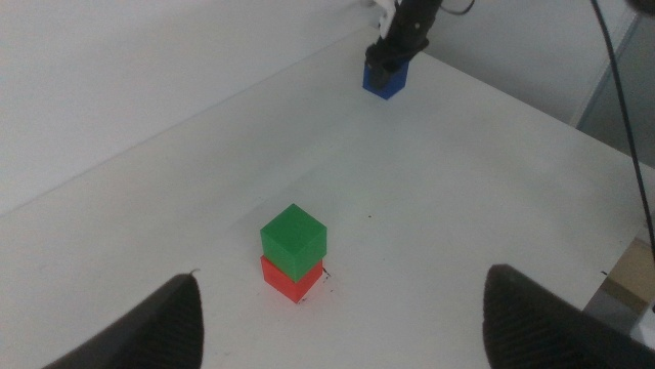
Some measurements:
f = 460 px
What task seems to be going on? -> Stacking coloured cubes
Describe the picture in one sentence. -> A green cube sits on a red one on a white surface between two dark gripper fingers, while a dark robotic tool is at a blue cube in the background.
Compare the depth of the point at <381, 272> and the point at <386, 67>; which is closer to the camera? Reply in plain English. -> That's the point at <381, 272>.
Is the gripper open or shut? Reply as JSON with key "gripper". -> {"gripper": "open"}
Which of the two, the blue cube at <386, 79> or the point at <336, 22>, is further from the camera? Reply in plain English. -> The point at <336, 22> is more distant.
